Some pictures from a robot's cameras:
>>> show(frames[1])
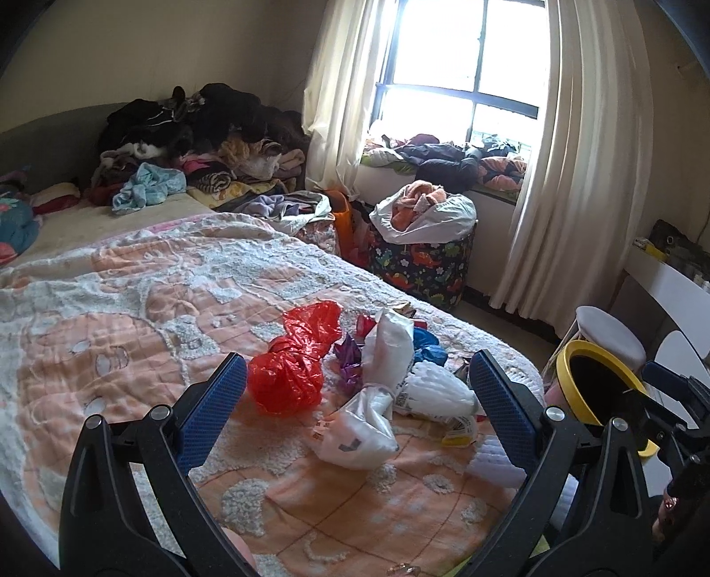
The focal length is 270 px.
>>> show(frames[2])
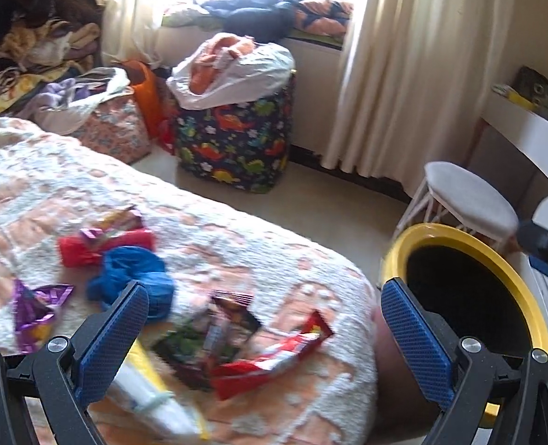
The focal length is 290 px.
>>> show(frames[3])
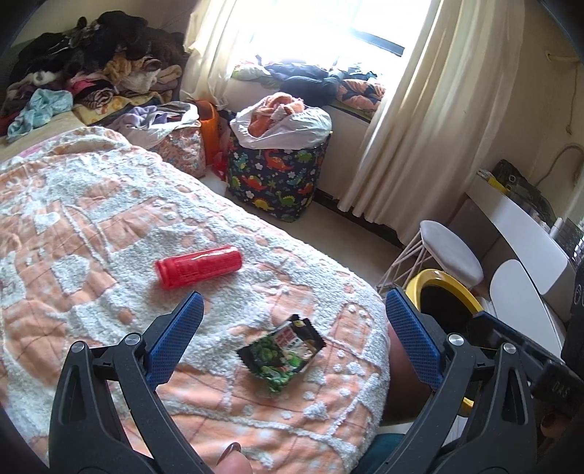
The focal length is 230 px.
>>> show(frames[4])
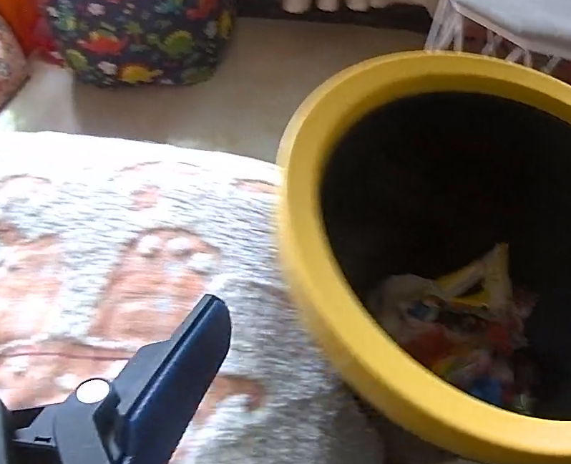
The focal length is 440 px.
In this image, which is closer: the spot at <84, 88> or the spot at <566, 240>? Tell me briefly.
The spot at <566, 240>, by the look of it.

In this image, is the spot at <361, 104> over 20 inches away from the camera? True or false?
false

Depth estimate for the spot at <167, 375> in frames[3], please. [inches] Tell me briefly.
The camera is 2.5 inches from the spot at <167, 375> in frames[3].

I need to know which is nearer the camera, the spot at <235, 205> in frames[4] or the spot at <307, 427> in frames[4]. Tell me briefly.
Closer: the spot at <307, 427> in frames[4]

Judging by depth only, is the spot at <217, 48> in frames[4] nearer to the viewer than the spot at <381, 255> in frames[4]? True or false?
false

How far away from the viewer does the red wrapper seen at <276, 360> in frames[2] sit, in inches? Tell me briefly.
Maybe 7.3 inches.

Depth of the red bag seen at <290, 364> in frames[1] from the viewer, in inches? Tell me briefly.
Maybe 8.4 inches.

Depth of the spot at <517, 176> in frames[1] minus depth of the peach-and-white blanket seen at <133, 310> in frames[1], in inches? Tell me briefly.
Close to 34.9 inches.

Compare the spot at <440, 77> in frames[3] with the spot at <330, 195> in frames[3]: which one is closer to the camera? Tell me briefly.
The spot at <440, 77> in frames[3].

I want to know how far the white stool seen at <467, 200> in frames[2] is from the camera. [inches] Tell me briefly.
25.2 inches.

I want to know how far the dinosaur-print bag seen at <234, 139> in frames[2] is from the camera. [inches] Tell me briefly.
Roughly 41.3 inches.

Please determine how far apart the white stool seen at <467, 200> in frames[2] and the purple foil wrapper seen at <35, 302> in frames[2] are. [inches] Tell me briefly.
Best guess: 33.7 inches.

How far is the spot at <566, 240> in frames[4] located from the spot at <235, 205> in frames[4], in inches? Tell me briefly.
Around 10.2 inches.

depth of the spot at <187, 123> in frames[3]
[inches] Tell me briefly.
The spot at <187, 123> in frames[3] sits about 41.9 inches away.

